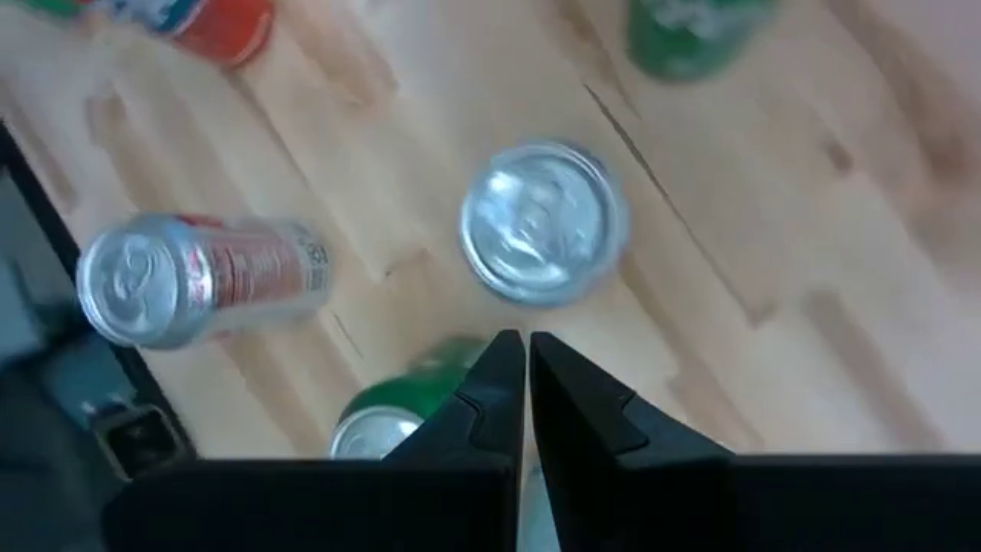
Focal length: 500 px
[request] In three-dimensional space, how far apart are the green Sprite can at (390, 408) and the silver can at (189, 278)? Report lengths in centimetres. Just the number.
[reply] 10.9
[request] For my lab report, what is the width of the silver can at (189, 278)? Report lengths in centimetres. Just the number.
[reply] 5.8
